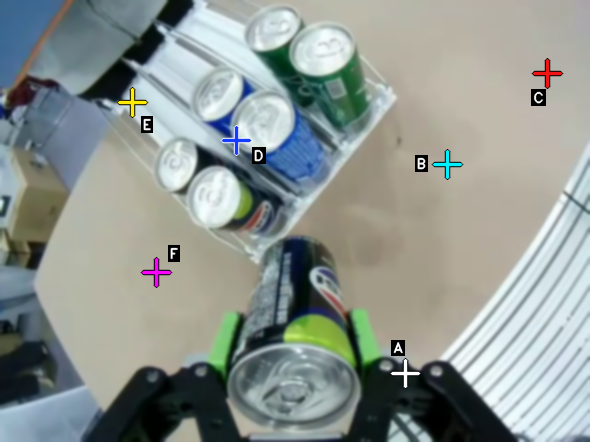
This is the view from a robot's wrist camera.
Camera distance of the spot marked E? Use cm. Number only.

47

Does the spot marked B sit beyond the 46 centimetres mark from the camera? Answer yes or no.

No.

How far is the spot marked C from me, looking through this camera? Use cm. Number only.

29

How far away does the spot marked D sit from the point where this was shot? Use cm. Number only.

25

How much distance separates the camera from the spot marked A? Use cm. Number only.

10

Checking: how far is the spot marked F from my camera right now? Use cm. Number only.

43

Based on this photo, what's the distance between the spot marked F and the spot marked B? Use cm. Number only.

40

